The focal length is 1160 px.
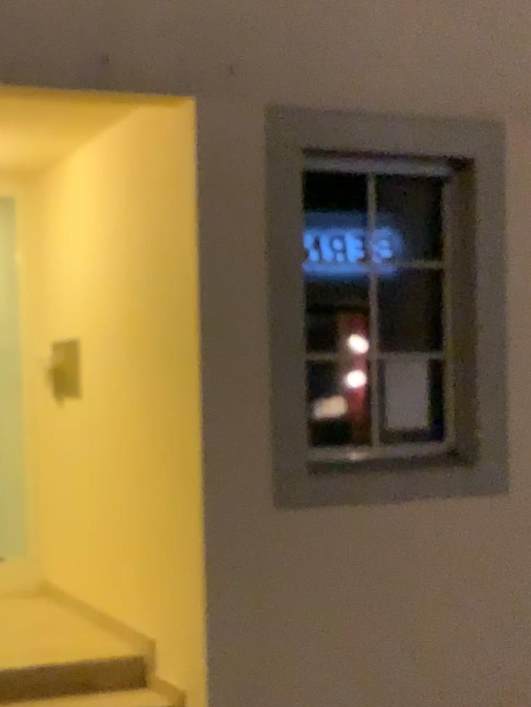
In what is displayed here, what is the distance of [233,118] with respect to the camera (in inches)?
174

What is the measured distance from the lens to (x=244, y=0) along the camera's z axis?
14.6 feet

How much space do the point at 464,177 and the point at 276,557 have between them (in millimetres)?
1801

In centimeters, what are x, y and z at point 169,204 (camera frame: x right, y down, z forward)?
(-36, -56, 438)

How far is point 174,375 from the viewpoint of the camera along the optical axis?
173 inches

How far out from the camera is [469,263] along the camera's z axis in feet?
16.4

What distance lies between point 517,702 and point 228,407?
183cm

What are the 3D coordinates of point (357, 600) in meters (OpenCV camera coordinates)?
(0.36, 0.98, 4.59)

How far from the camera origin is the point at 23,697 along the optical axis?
440 centimetres

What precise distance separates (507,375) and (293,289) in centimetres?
106

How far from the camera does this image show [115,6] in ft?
13.9

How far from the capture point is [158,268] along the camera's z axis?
4.48m

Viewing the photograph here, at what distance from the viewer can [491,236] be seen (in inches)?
195

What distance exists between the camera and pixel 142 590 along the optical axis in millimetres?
4693

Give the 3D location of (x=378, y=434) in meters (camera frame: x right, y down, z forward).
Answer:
(0.47, 0.34, 4.87)
